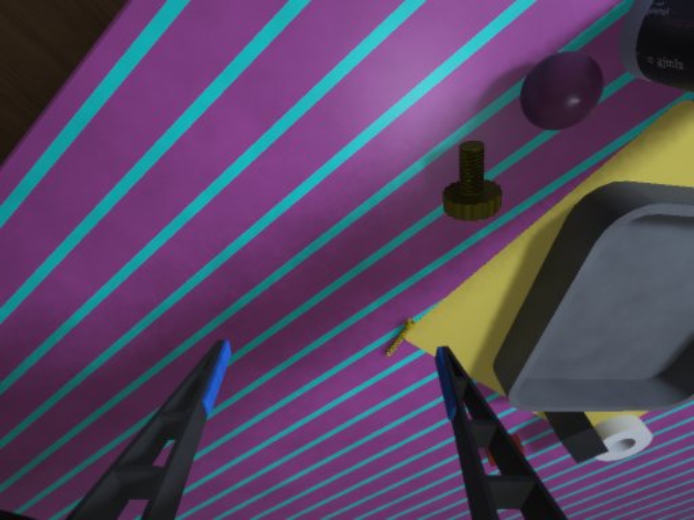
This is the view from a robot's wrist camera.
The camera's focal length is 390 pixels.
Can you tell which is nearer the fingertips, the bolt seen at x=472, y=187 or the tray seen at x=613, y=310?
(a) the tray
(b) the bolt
b
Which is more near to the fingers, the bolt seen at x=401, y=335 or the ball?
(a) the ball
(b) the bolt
a
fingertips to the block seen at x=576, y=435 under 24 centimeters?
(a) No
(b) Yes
a
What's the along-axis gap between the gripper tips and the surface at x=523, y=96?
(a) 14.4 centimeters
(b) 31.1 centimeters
a
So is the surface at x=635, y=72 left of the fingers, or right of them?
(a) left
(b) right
b
